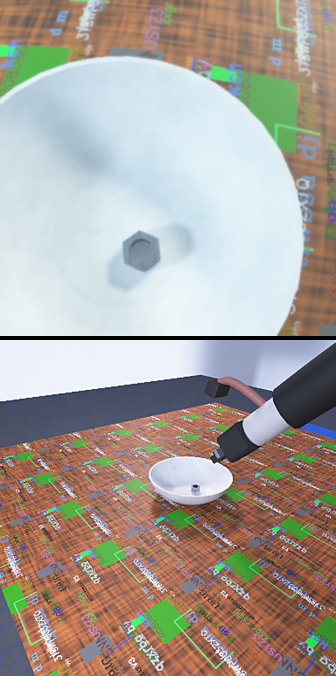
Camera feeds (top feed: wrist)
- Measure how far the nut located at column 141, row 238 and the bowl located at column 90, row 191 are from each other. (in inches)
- roughly 1.7 in
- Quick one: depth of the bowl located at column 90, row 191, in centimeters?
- roughly 21.0 cm
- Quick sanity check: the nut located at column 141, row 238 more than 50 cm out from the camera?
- nope
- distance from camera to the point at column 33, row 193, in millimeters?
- roughly 204 mm
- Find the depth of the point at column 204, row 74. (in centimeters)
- roughly 24.1 cm
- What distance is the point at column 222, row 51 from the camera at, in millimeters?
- roughly 248 mm
